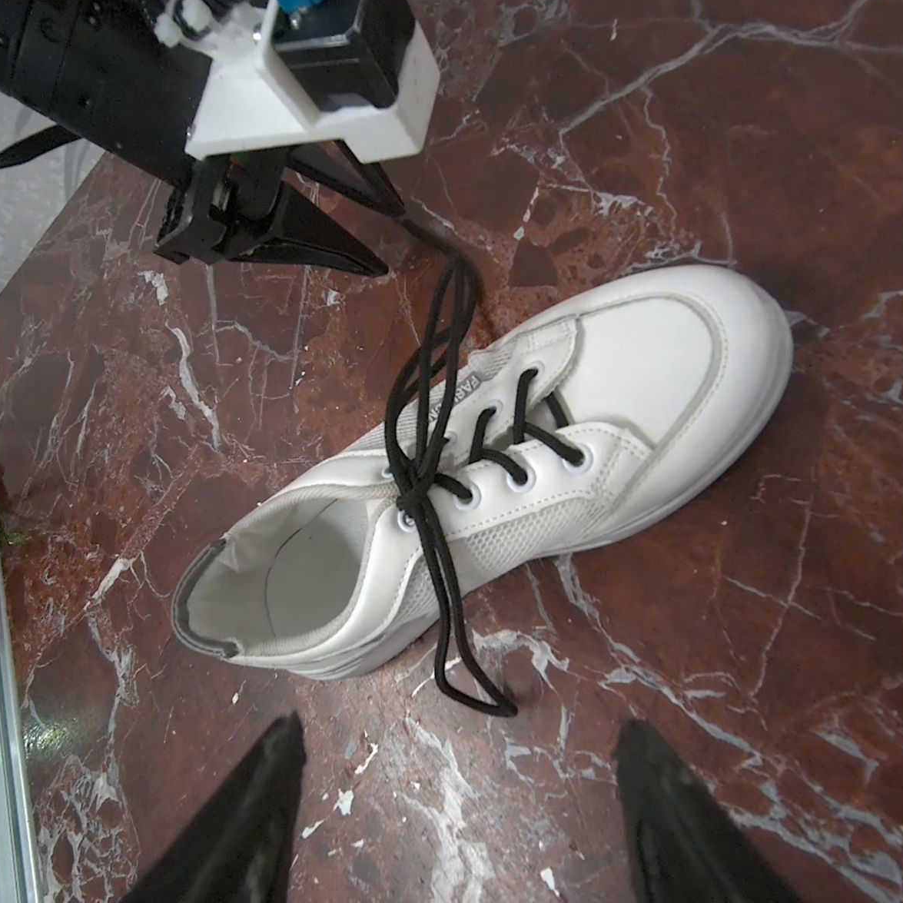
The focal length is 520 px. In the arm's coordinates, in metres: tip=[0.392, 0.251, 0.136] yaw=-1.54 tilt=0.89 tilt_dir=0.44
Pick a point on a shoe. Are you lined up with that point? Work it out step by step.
Shoe: pixel (591, 420)
Going straight down, the gripper lands at: (591, 681)
Offset right in the image ≈ 0.018 m
Offset up in the image ≈ 0.079 m
Image right, in the arm's axes = (cos(yaw), sin(yaw)) = (cos(-1.54), sin(-1.54)) = (0.031, -1.000)
Image up, in the arm's axes = (-sin(yaw), cos(yaw)) = (1.000, 0.031)
Move = offset right × image right + offset up × image up = 0.018 × (0.031, -1.000) + 0.079 × (1.000, 0.031) = (0.080, -0.016) m
New position = tip + move = (0.392, 0.251) + (0.080, -0.016) = (0.472, 0.235) m
Length of the move = √(0.080² + (-0.016)²) = 0.082 m
Lined up (within 0.02 m)? 0.082 ≥ 0.02, so no
